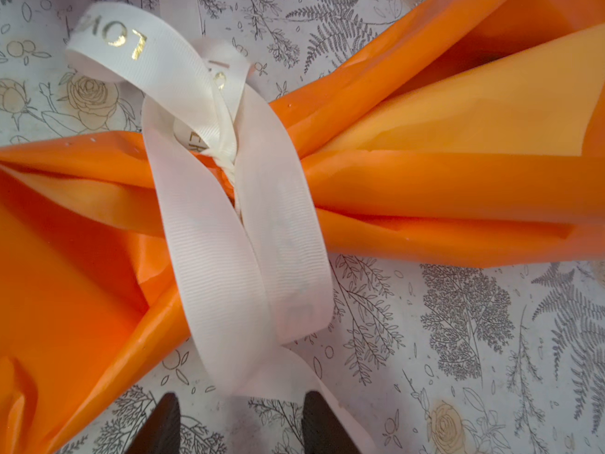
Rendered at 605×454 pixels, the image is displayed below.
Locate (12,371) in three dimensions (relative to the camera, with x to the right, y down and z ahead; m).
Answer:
(-0.096, 0.045, 0.086)

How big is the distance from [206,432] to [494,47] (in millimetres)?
238

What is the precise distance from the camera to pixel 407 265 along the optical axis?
0.764 ft

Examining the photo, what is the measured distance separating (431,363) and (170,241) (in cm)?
19.9

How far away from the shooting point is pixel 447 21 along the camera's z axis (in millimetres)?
152

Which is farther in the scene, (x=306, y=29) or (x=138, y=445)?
(x=306, y=29)

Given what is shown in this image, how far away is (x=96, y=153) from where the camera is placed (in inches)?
3.45

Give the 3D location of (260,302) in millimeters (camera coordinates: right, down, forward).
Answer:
(-14, 23, 99)

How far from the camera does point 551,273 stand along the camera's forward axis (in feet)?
1.006

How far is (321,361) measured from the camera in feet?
0.604

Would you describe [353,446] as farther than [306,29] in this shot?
No

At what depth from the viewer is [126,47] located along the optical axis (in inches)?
4.39

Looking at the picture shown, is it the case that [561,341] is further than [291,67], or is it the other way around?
[561,341]

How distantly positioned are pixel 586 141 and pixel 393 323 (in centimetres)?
13.3

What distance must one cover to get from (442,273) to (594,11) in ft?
0.515

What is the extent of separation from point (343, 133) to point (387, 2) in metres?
0.215

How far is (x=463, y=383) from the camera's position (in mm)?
232

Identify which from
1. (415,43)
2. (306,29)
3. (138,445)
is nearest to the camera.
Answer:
(138,445)

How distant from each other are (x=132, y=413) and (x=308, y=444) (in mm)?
93

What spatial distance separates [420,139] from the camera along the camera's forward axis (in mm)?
156

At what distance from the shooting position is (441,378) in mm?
223

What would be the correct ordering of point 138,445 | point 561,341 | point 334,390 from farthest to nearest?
point 561,341, point 334,390, point 138,445

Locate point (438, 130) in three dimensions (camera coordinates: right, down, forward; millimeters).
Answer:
(60, -41, 158)
